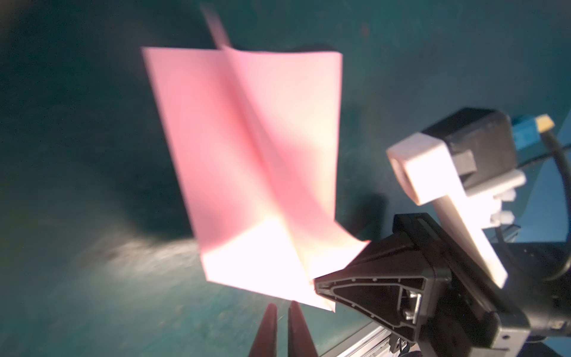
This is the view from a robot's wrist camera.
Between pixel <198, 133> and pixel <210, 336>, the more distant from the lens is pixel <210, 336>.
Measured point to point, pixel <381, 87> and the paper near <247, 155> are 10.1 centimeters apart.
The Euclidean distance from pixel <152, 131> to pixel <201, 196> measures 3.6 centimeters.
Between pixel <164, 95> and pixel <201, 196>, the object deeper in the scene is pixel <201, 196>.
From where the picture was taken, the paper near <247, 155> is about 10.9 centimeters away.
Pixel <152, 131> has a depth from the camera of 8.6 centimeters.
